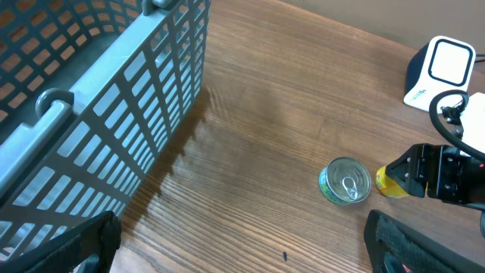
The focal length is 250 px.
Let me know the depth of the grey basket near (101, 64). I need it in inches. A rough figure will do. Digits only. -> 6
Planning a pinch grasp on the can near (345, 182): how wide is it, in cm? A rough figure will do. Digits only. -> 8
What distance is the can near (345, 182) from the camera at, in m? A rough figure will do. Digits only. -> 0.39
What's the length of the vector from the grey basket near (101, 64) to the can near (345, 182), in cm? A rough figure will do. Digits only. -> 37
